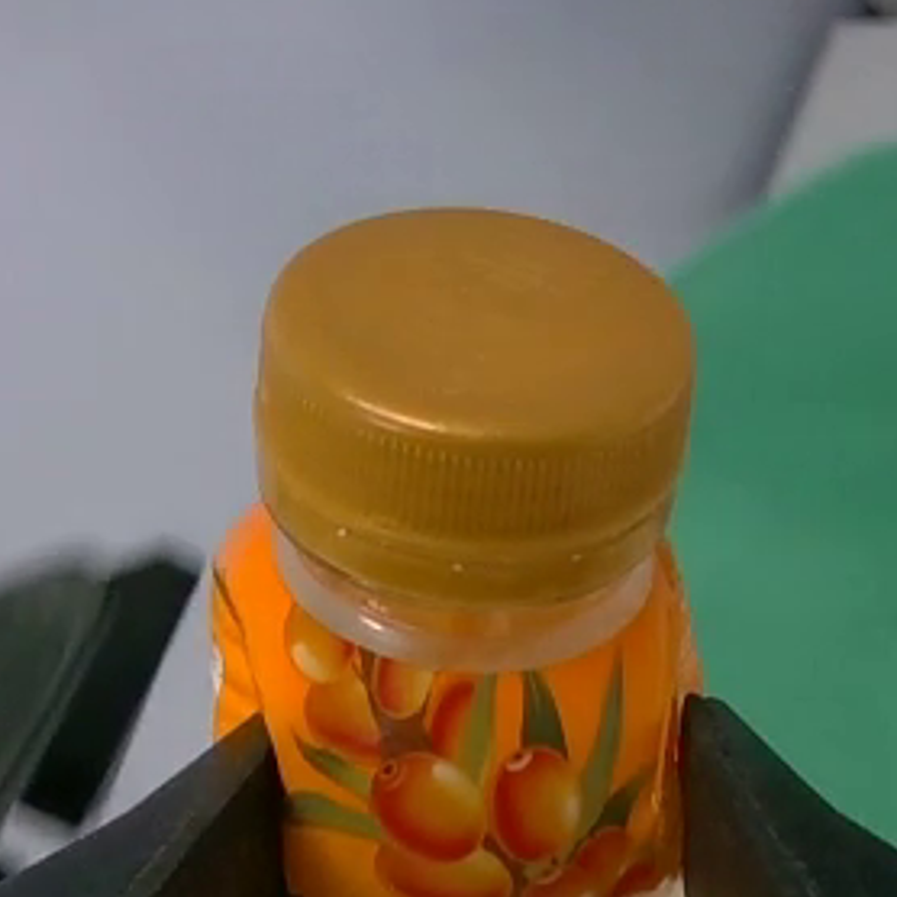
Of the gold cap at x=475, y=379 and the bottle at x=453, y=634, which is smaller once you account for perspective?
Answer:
The gold cap
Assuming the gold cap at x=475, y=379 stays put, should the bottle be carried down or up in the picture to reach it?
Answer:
Up
